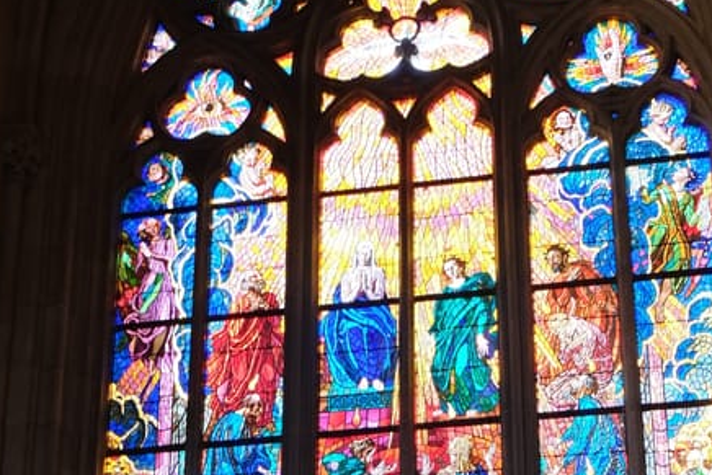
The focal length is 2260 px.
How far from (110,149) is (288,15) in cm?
143

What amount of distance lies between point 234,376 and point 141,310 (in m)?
0.77

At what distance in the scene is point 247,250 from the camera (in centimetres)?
1356

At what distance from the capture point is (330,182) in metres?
13.7

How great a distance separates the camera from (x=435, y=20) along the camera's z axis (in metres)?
14.1

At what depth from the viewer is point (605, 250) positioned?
13.0m

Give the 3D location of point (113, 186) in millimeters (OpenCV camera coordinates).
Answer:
(-1485, -311, 13847)

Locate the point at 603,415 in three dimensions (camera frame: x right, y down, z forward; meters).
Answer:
(1.37, 0.98, 12.51)

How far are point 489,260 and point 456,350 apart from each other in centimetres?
60

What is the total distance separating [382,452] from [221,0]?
3.38m

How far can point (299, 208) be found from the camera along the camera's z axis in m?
13.5

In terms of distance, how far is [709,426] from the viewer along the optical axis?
1234 centimetres

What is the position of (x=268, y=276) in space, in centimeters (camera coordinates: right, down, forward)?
(-52, 23, 1344)

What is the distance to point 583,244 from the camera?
13037 millimetres

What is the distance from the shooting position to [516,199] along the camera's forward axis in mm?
13190

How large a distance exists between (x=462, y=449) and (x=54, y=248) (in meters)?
2.75

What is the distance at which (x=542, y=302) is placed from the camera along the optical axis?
42.3 feet

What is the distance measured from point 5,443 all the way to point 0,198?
1564mm
